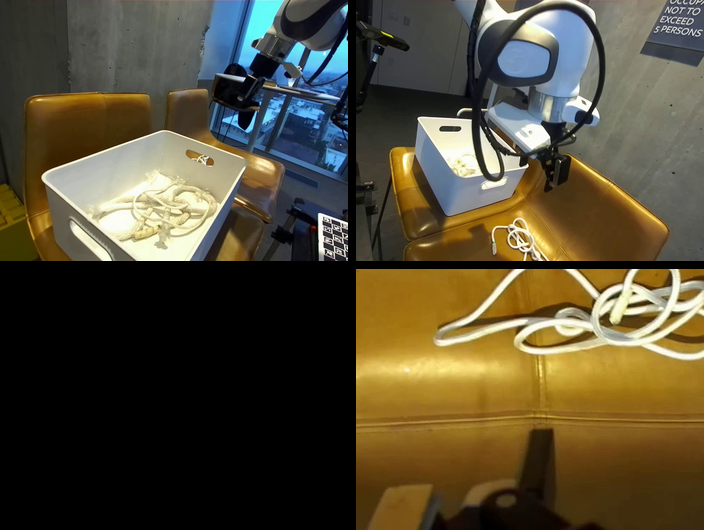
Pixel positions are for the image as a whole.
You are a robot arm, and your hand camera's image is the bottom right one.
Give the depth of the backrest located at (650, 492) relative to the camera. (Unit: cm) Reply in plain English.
The distance between the lens and the backrest located at (650, 492) is 43.4 centimetres.
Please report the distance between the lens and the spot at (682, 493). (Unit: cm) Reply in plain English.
Looking through the camera, the spot at (682, 493) is about 42.8 centimetres away.
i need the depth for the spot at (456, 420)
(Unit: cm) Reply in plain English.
Seen from the camera, the spot at (456, 420) lies at a depth of 49.7 centimetres.
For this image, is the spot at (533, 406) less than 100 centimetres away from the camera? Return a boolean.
True
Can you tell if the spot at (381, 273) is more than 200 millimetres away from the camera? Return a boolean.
True
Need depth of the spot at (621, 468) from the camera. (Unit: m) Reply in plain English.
Seen from the camera, the spot at (621, 468) lies at a depth of 0.455 metres.
